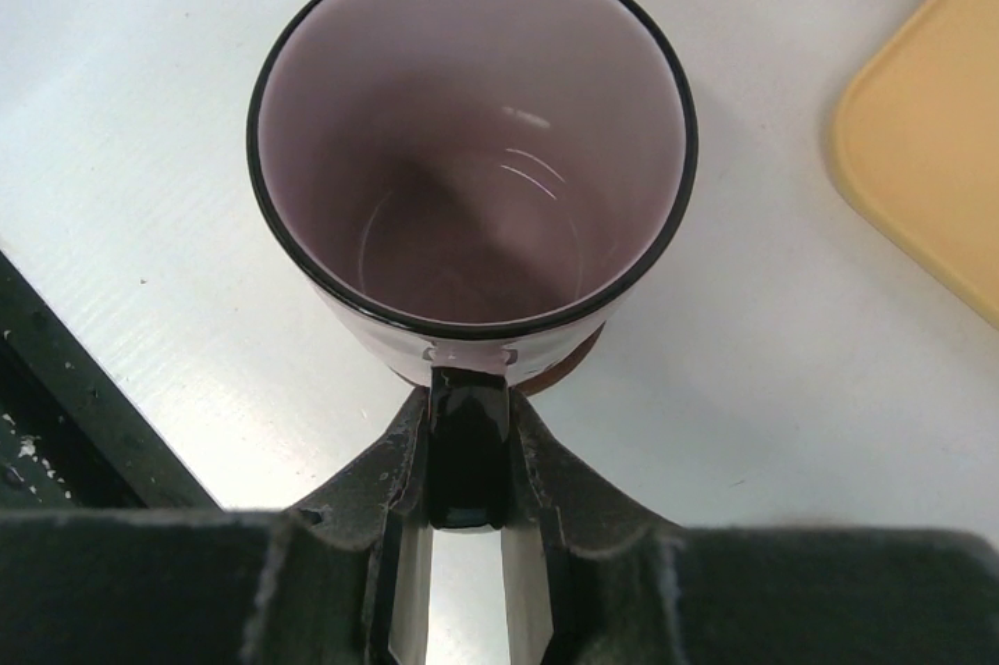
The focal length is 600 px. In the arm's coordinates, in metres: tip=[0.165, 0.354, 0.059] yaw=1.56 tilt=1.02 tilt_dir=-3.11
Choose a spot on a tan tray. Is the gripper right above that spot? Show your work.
Tan tray: at (946, 139)
Going straight down, the gripper lands at: (471, 399)
Gap right in the image: about 0.160 m
Gap up in the image: about 0.091 m
Image right, in the arm's axes = (cos(yaw), sin(yaw)) = (cos(1.56), sin(1.56)) = (0.011, 1.000)
Image up, in the arm's axes = (-sin(yaw), cos(yaw)) = (-1.000, 0.011)
Move = gap right * image right + gap up * image up = 0.160 * (0.011, 1.000) + 0.091 * (-1.000, 0.011) = (-0.089, 0.161) m
Goal = tip + move = (0.165, 0.354) + (-0.089, 0.161) = (0.076, 0.515) m
Length of the move = sqrt((-0.089)^2 + 0.161^2) = 0.184 m
Lined up (within 0.02 m)? 0.184 >= 0.02, so no
